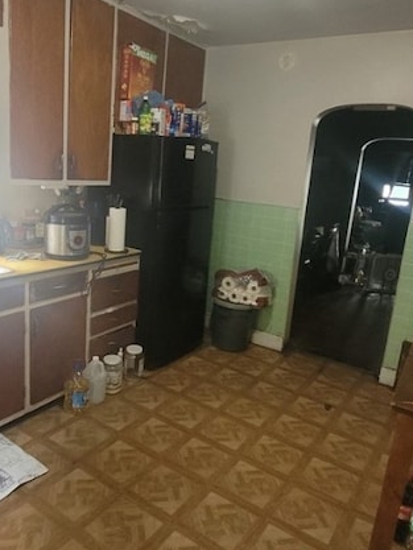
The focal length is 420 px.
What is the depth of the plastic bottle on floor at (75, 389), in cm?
246.7
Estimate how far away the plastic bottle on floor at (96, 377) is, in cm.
254.7
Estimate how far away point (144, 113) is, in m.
2.787
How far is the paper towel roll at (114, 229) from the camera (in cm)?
269.7
